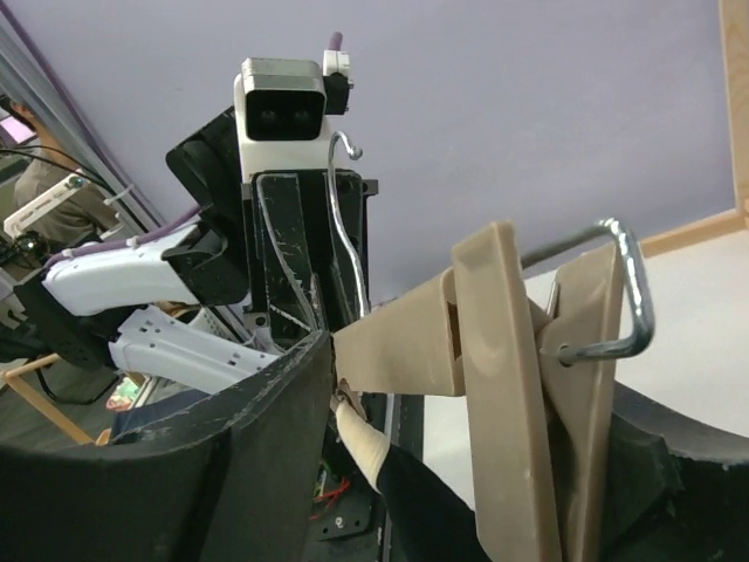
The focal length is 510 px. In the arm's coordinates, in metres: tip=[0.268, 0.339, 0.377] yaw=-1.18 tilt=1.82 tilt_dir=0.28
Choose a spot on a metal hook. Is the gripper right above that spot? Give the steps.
Metal hook: at (588, 351)
Going straight down, the gripper lands at: (426, 339)
Gap right in the picture ≈ 0.041 m
Gap up in the picture ≈ -0.057 m
Picture right, in the arm's axes = (cos(yaw), sin(yaw)) = (cos(-1.18), sin(-1.18)) = (0.381, -0.925)
Picture up, in the arm's axes = (-sin(yaw), cos(yaw)) = (0.925, 0.381)
Move = gap right · picture right + gap up · picture up = 0.041 · (0.381, -0.925) + (-0.057) · (0.925, 0.381) = (-0.037, -0.060) m
New position = tip + move = (0.268, 0.339) + (-0.037, -0.060) = (0.231, 0.279) m
Distance to move = √((-0.037)² + (-0.060)²) = 0.070 m
Lined up (within 0.02 m)? 0.070 ≥ 0.02, so no
